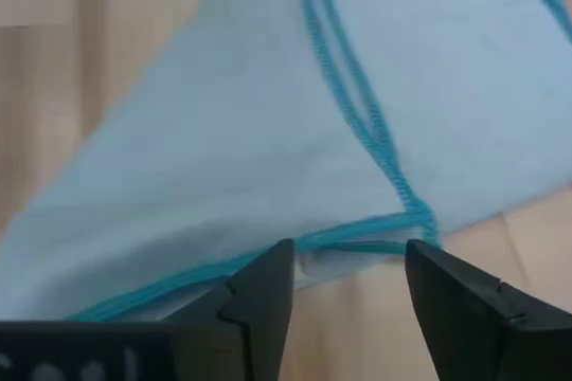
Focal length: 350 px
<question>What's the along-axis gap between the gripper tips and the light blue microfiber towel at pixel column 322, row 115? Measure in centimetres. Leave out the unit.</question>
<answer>6.8</answer>
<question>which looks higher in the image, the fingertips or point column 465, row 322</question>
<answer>The fingertips</answer>
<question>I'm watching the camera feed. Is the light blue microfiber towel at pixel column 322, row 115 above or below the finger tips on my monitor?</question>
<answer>Above</answer>
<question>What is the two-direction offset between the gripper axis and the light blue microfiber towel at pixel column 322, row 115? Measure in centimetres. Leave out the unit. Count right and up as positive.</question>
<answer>[-0.9, 3.3]</answer>
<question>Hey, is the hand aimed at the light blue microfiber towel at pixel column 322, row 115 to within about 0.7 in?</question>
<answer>No</answer>
